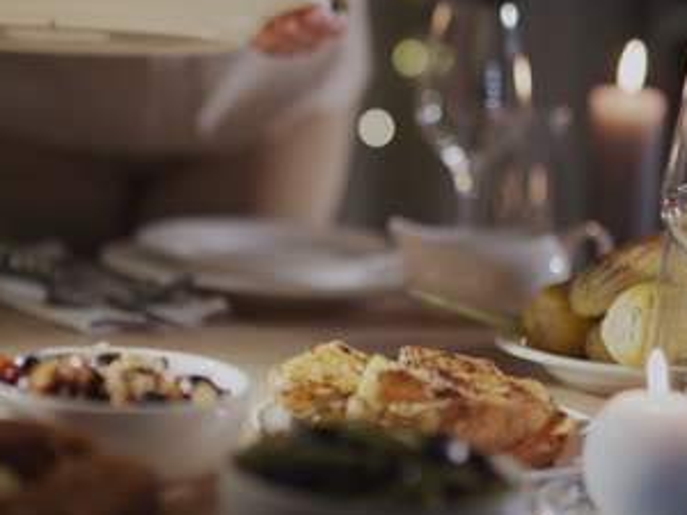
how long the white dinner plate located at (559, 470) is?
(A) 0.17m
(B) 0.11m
A
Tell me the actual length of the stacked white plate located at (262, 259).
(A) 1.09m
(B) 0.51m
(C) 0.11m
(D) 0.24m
D
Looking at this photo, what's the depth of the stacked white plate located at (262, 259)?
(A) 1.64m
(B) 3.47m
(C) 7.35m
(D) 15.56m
A
